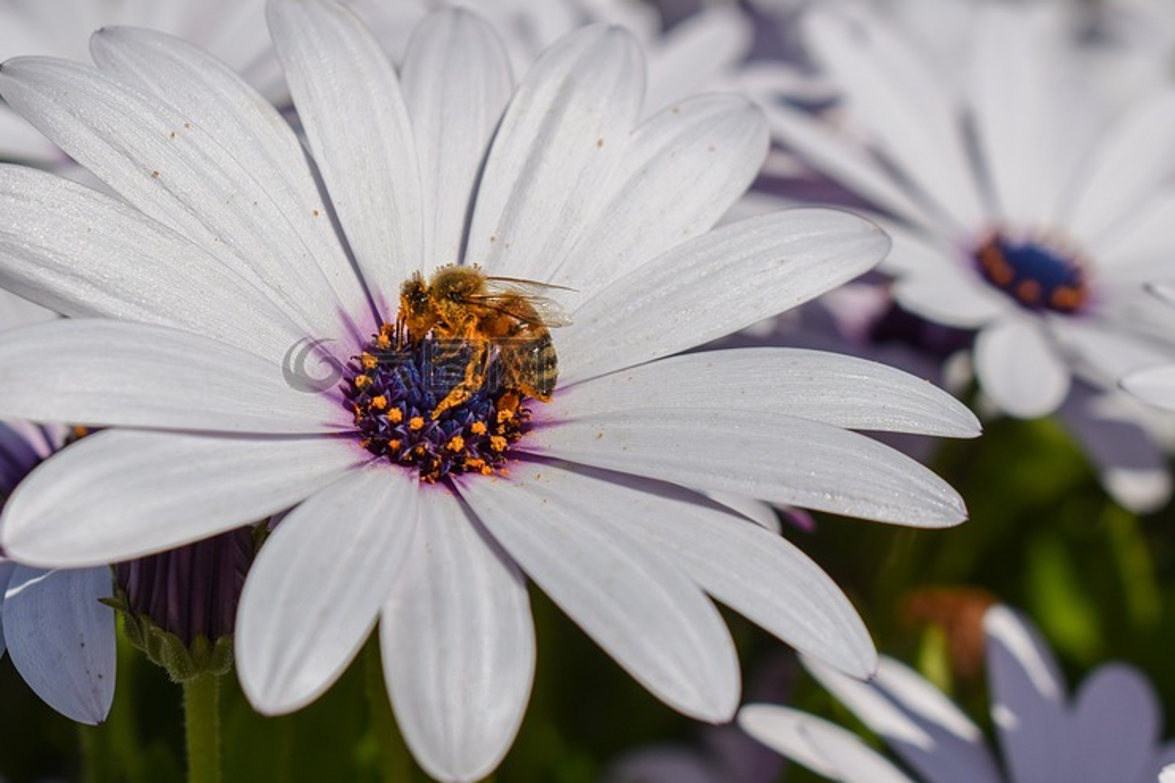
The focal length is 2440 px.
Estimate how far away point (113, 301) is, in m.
0.159
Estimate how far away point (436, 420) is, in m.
0.172
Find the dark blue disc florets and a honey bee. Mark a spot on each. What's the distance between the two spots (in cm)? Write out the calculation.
Dark blue disc florets: at (416, 398), depth ~ 17.5 cm
Honey bee: at (486, 327), depth ~ 17.6 cm
Difference across the image ~ 0.7 cm
Depth difference = 17.6 - 17.5 = 0.1 cm
Straight-line distance = sqrt(difference across the image**2 + depth difference**2) = sqrt(0.7**2 + 0.1**2) = 0.7 cm
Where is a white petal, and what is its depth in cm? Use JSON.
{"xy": [757, 460], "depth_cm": 15.9}
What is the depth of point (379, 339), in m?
0.182
